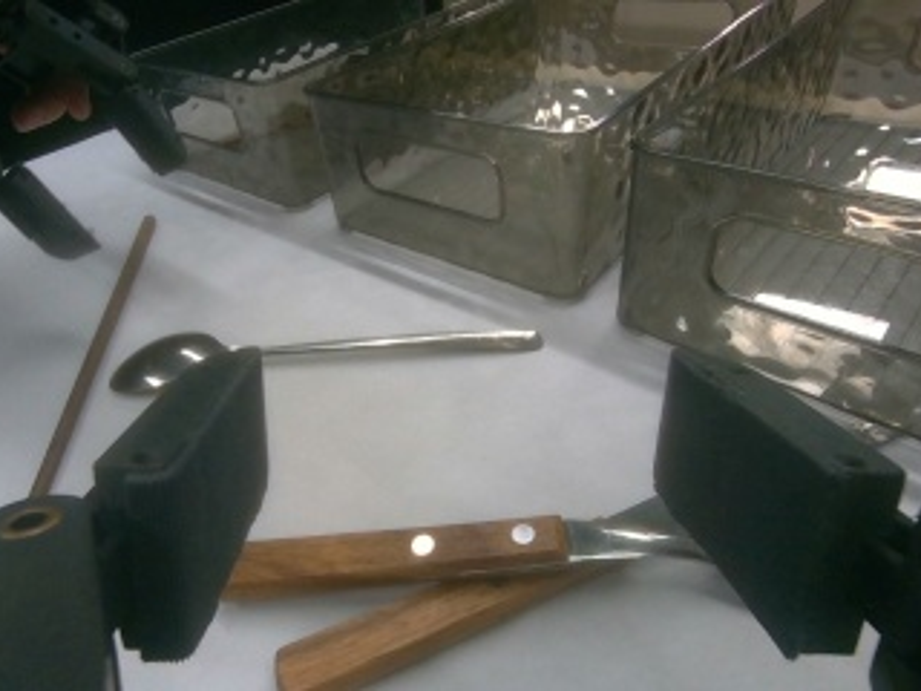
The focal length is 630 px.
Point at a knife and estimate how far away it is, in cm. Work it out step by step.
Pixel: (467, 551)
Endpoints: (458, 526), (463, 577)
Apparent size = sqrt((463 - 458)**2 + (577 - 526)**2) = 51 px
Physical size ~ 1.3 cm
Distance = focal length * physical size / apparent size = 630 * 1.3 / 51 = 16.1 cm
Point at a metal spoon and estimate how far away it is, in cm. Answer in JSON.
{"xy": [153, 367], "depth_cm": 27.3}
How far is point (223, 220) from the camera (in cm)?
37.9
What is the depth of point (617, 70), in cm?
45.7
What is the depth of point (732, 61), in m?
0.312
